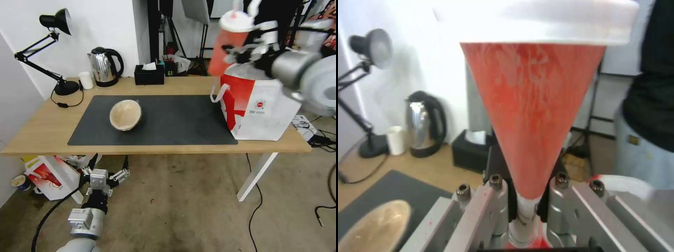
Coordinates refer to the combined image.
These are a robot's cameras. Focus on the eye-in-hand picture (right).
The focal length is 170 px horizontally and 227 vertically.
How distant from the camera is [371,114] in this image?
3.695ft

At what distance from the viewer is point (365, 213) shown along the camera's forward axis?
0.612 metres

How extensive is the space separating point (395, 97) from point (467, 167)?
0.577 meters

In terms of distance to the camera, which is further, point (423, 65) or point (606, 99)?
point (606, 99)

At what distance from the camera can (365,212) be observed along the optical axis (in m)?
0.617

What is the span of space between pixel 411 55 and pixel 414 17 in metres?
0.146

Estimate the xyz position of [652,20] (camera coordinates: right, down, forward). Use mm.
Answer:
(579, -320, 674)

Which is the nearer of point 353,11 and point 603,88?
point 353,11

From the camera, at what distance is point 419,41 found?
81.3cm

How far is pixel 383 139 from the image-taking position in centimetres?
91.8

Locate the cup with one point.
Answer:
[532, 115]

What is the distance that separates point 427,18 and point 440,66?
0.163m

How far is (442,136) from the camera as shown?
2.849 feet

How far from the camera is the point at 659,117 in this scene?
0.705m

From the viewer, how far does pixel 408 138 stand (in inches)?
33.05

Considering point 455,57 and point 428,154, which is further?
point 428,154

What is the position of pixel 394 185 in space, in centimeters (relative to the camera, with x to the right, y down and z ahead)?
(-47.0, 18.1, 71.6)

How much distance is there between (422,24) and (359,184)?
0.585 meters
